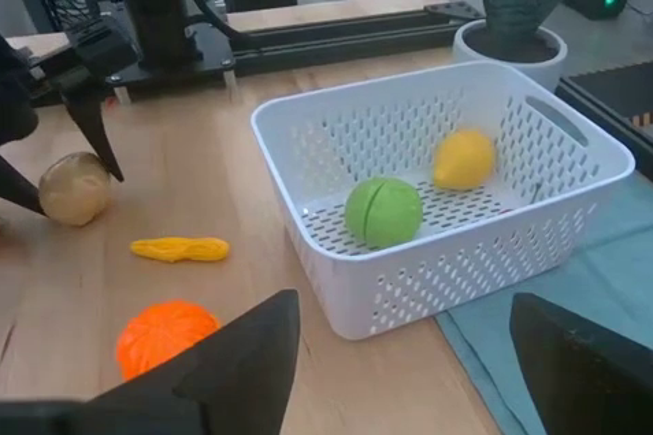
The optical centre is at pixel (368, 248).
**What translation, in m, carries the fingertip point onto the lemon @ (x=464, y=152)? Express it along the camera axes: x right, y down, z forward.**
(0.063, -0.085, 0.225)

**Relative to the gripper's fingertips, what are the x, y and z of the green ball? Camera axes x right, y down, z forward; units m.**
(0.001, -0.042, 0.179)

